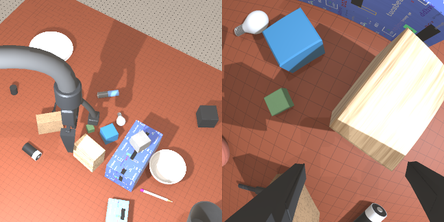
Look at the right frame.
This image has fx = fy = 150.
Could you estimate how far the block near <393, 100> is from the camera? 7.3 cm.
Depth to the plug near <251, 188>, please. 15.3 cm.
Looking at this photo, is the battery near <367, 221> or the cube near <294, 41> farther from where the picture was taken? The battery.
Are the camera and the surface at <329, 203> separated by more than 10 cm? Return a boolean. True
how far between the battery near <367, 221> and the cube near <294, 41> 20.2 cm.
Which object, the bulb near <253, 23> or the surface at <235, 180>, has more distance to the camera? The surface at <235, 180>.
Which lies at a shorter distance from the camera: the surface at <223, 24> or the surface at <300, 17>? The surface at <300, 17>.
